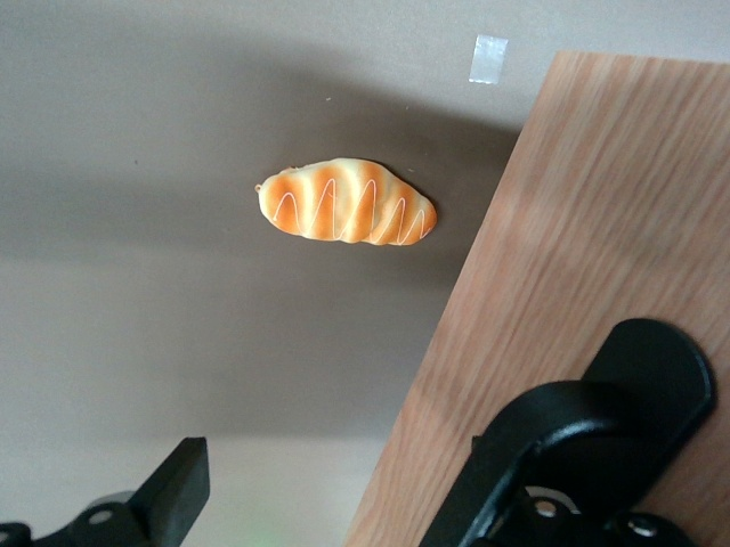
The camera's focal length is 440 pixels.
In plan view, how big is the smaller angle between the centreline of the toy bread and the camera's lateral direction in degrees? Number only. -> 14
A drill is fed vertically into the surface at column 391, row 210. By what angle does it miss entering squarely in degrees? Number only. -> 12
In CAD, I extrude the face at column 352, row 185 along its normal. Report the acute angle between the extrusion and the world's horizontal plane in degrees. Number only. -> 60
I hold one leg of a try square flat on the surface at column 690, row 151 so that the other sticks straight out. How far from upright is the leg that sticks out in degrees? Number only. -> 84
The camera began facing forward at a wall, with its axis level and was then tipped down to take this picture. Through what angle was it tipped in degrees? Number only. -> 58
